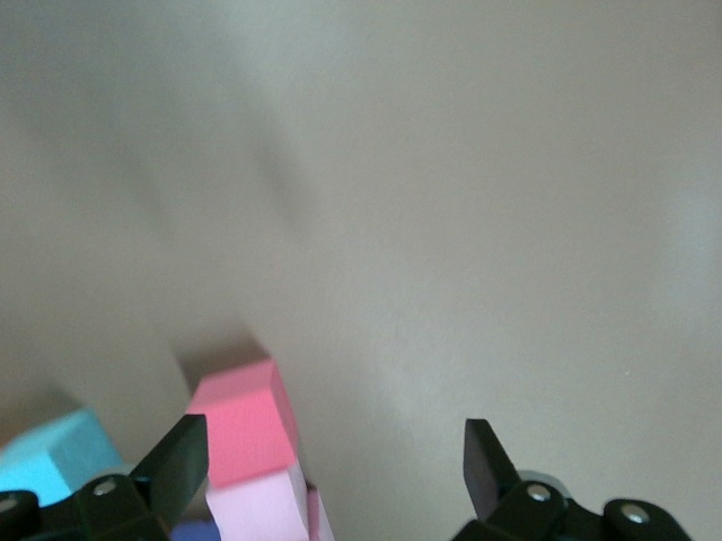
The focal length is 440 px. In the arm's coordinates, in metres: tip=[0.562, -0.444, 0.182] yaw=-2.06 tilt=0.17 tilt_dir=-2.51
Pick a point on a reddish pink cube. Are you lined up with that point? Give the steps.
Reddish pink cube: at (244, 402)
Going straight down, the gripper lands at: (315, 317)
Offset right in the picture ≈ -0.051 m
Offset up in the picture ≈ -0.040 m
Picture right, in the arm's axes = (cos(yaw), sin(yaw)) = (cos(-2.06), sin(-2.06)) = (-0.470, -0.883)
Picture up, in the arm's axes = (-sin(yaw), cos(yaw)) = (0.883, -0.470)
Move = offset right · picture right + offset up · picture up = -0.051 · (-0.470, -0.883) + (-0.040) · (0.883, -0.470) = (-0.011, 0.064) m
Target = tip + move = (0.562, -0.444) + (-0.011, 0.064) = (0.551, -0.380) m
Length of the move = √((-0.011)² + 0.064²) = 0.065 m
Lined up (within 0.02 m)? 0.065 ≥ 0.02, so no
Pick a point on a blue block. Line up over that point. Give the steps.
Blue block: at (59, 455)
Going straight down, the gripper lands at: (315, 317)
Offset right in the picture ≈ -0.174 m
Offset up in the picture ≈ -0.071 m
Picture right, in the arm's axes = (cos(yaw), sin(yaw)) = (cos(-2.06), sin(-2.06)) = (-0.470, -0.883)
Picture up, in the arm's axes = (-sin(yaw), cos(yaw)) = (0.883, -0.470)
Move = offset right · picture right + offset up · picture up = -0.174 · (-0.470, -0.883) + (-0.071) · (0.883, -0.470) = (0.019, 0.187) m
Target = tip + move = (0.562, -0.444) + (0.019, 0.187) = (0.581, -0.257) m
Length of the move = √(0.019² + 0.187²) = 0.188 m
Lined up to begin with (within 0.02 m)? 0.188 ≥ 0.02, so no
